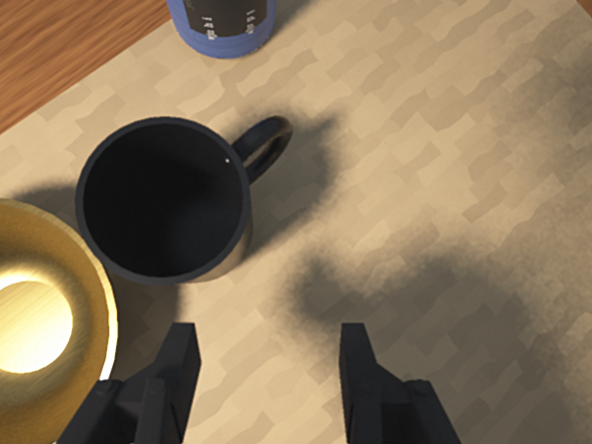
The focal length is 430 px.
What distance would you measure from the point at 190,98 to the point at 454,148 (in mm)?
174

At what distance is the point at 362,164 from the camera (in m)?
0.28

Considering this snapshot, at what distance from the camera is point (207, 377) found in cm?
25.1

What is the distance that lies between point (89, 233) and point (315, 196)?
141mm

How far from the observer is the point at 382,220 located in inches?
10.73

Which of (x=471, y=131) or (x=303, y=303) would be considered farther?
(x=471, y=131)

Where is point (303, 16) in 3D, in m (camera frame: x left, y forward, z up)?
(-0.005, 0.286, 0.137)

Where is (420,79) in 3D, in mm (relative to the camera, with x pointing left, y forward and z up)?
(-83, 287, 95)

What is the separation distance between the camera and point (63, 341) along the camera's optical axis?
24.3 centimetres

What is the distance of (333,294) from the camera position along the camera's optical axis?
26.4 cm

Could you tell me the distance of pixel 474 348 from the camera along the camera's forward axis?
267 mm

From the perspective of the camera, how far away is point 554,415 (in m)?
0.27

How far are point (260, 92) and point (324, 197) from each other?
7.9 centimetres

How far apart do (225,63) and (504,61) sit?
189mm

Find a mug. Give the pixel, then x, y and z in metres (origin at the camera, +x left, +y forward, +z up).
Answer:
[173,197], at (0.073, 0.259, 0.015)

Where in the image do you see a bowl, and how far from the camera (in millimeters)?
(35, 327), 243 millimeters

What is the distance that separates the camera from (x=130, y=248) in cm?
21.3
